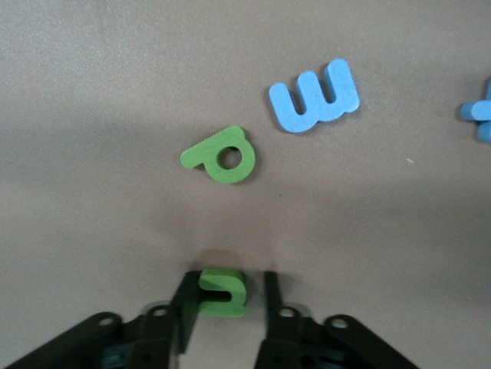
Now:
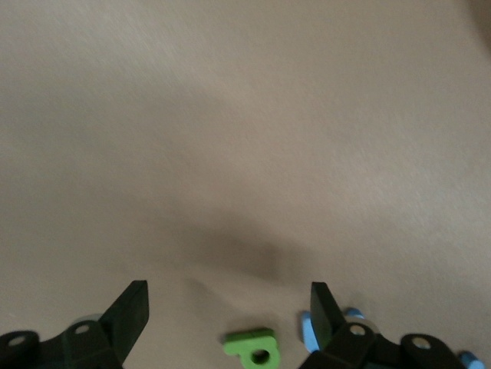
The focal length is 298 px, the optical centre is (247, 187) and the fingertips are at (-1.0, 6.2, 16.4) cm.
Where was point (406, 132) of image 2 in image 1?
out of view
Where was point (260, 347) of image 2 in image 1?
[227, 144]
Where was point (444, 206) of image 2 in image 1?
out of view
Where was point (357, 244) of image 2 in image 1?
out of view
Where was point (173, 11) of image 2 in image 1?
out of view
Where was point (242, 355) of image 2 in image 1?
[207, 162]
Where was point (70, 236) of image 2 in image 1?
out of view
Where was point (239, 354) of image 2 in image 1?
[203, 162]
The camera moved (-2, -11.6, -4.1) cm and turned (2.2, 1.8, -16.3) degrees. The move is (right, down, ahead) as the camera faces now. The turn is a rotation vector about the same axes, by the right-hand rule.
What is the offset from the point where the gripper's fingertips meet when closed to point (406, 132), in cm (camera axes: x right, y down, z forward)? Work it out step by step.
Match in image 1: out of view, so can't triangulate
Depth by eye ≈ 16.2 cm
Right of the camera = (x - centre x) × depth / focal length = (406 - 247) × 16.2 / 298 = 8.6 cm
Down from the camera = (y - centre y) × depth / focal length = (132 - 187) × 16.2 / 298 = -3.0 cm
Offset = (right, down, depth) - fingertips = (8.6, -3.0, 16.2) - (-1.0, 6.2, 16.4) = (9.6, -9.2, -0.2) cm
Between the fingers? no
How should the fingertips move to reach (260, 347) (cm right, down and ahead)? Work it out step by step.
Match in image 1: (227, 144)
Lens distortion: small
With the camera's turn undone = (227, 144) rotated by (-2.2, -1.8, 16.3) degrees = (229, 150)
Parallax in y = 150 - 347 = -197 px
Pixels from centre = 150 - 187 = -37 px
Depth = (focal length × move down - pixels from centre × move ahead) / parallax = (298 × (-11.6) - (-37) × (-4.1)) / (-197) = (-3456.8 - 151.7) / (-197) = -3608.5 / (-197) = 18.3 cm
Right of the camera = (x - centre x) × depth / focal length = (260 - 247) × 18.3 / 298 = 0.8 cm
Down from the camera = (y - centre y) × depth / focal length = (347 - 187) × 18.3 / 298 = 9.8 cm
Offset = (right, down, depth) - fingertips = (0.8, 9.8, 18.3) - (-1.0, 6.2, 16.4) = (1.8, 3.6, 1.9) cm
Between the fingers? no
